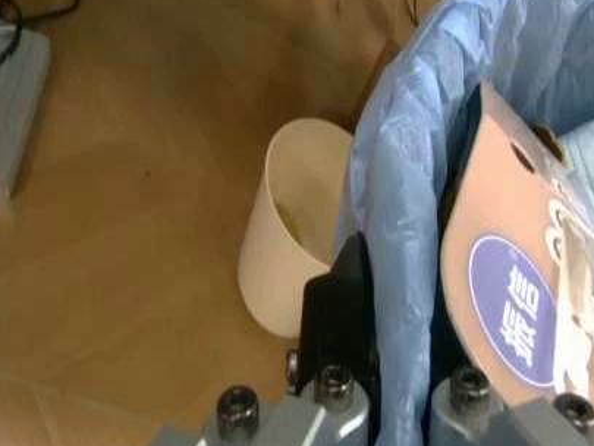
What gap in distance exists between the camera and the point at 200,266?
2.972ft

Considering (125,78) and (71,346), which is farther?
(125,78)

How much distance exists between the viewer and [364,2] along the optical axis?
4.861ft

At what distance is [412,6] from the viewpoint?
1586 mm

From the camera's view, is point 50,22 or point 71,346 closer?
point 71,346

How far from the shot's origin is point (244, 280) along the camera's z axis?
872mm

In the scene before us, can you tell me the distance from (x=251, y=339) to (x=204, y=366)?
0.095 m

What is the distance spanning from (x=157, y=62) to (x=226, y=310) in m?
0.450

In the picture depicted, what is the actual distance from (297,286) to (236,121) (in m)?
0.436

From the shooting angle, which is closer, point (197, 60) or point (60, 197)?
point (60, 197)

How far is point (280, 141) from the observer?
2.550ft

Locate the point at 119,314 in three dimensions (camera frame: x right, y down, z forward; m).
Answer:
(-0.295, 0.117, 0.812)

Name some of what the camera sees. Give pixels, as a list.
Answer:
- trash bin (427,206)

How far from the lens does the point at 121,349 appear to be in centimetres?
79.0

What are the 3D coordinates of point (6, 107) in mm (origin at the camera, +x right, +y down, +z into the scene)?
(-485, -143, 845)

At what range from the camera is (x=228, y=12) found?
3.983ft

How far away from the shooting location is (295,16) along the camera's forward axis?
1315 mm

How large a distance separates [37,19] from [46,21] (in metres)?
0.015
